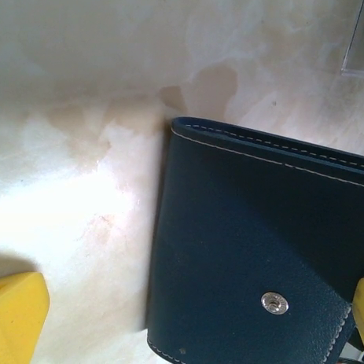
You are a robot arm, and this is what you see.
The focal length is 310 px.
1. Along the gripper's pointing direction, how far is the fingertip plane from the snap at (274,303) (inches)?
0.3 inches
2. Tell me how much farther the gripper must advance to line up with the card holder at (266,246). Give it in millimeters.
12 millimeters
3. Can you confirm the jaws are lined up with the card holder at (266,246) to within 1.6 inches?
yes
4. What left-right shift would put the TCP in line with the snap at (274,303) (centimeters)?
right: 2.6 centimeters
